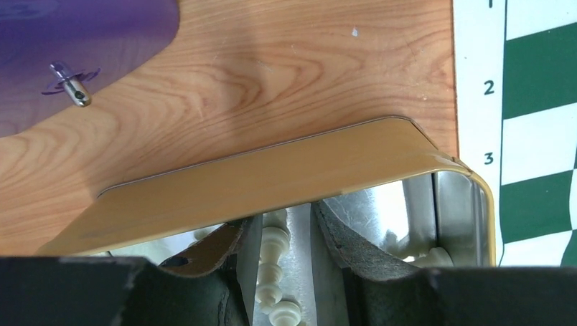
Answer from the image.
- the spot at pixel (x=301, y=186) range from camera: 111 millimeters
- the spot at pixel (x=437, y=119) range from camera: 150 millimeters
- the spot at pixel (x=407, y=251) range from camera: 175 millimeters
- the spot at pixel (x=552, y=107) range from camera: 147 millimeters
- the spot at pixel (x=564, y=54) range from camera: 138 millimeters
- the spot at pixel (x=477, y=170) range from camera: 160 millimeters
